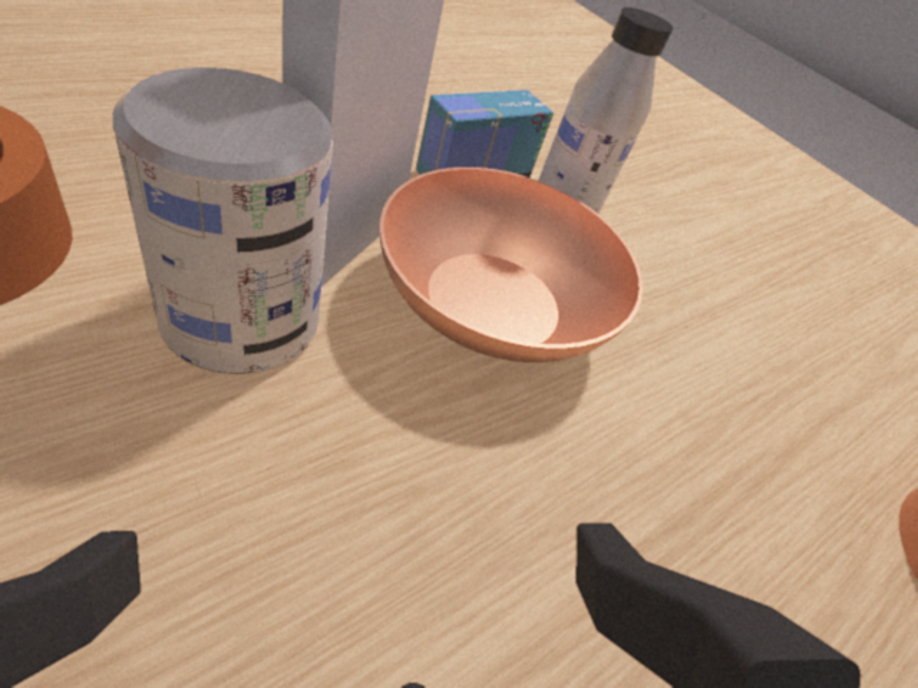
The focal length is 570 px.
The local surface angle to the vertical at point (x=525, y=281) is 90 degrees.
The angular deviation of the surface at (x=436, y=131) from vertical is 0 degrees.
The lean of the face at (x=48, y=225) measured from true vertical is 0 degrees.
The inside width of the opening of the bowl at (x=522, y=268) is 0.138 m.
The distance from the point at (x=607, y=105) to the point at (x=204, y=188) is 0.231 m.
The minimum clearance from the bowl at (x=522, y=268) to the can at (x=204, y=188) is 0.028 m.
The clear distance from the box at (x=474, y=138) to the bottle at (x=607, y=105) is 0.027 m.
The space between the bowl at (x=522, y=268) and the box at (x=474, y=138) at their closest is 0.037 m.
